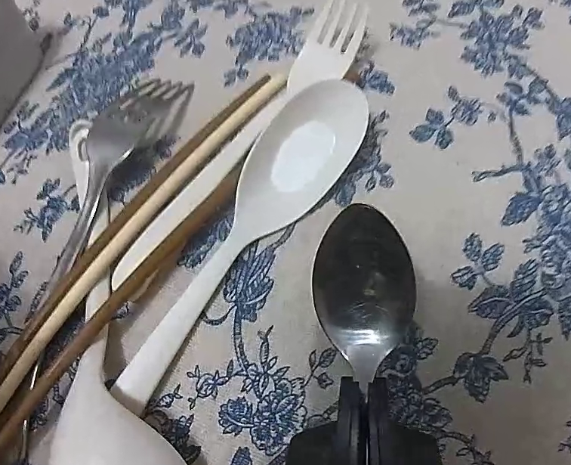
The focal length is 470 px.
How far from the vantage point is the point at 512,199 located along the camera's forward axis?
159 mm

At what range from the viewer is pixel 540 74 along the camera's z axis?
7.28 inches

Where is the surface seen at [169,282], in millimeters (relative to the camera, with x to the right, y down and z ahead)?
(-42, 17, 163)

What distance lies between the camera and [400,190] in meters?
0.166

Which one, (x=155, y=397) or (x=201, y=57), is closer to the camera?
(x=155, y=397)

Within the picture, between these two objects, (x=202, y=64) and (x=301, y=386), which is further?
(x=202, y=64)

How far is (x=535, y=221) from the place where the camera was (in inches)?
6.07

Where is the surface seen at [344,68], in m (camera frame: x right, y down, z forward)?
(0.023, -0.071, 0.191)

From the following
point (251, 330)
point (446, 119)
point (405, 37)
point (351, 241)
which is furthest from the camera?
point (405, 37)

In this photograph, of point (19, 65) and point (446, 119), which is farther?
point (19, 65)

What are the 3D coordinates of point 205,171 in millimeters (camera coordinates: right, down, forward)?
(-31, -23, 174)

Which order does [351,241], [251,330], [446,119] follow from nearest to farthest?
[351,241], [251,330], [446,119]

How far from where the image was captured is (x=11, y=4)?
19.4 centimetres

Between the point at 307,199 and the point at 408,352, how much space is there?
0.062m

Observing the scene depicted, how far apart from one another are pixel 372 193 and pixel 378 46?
0.080m

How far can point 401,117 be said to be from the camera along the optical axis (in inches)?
7.12

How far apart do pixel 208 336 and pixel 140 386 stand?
0.094 ft

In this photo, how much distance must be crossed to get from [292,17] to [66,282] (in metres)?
0.159

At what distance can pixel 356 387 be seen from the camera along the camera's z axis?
4.52 inches

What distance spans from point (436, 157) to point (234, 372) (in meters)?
0.108

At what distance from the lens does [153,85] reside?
205mm

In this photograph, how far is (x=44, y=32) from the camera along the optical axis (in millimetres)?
248

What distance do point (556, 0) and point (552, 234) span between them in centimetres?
15.8
